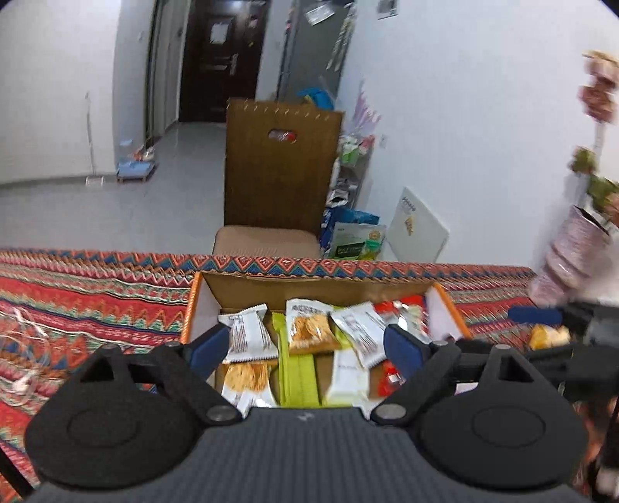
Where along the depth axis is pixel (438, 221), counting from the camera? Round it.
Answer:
109 centimetres
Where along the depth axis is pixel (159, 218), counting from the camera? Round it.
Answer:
177 centimetres
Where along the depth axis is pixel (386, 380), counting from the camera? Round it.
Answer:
30 centimetres
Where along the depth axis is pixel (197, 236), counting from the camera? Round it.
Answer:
169 centimetres
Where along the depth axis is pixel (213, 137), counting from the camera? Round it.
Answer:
329 centimetres
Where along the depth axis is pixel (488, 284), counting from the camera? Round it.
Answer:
52 centimetres
